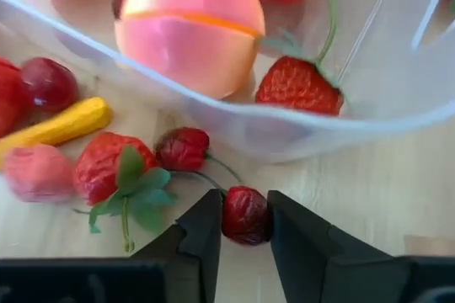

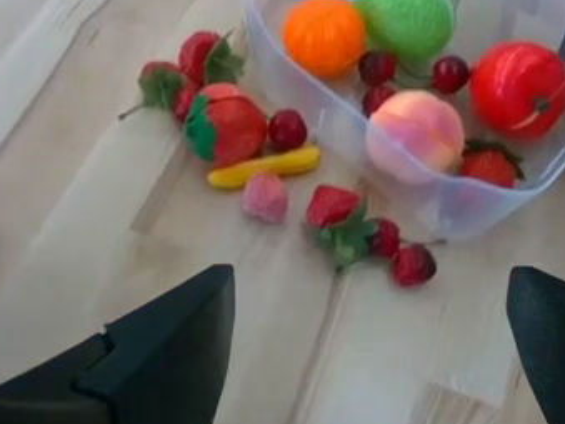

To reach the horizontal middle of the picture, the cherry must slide left.
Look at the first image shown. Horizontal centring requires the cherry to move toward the right.
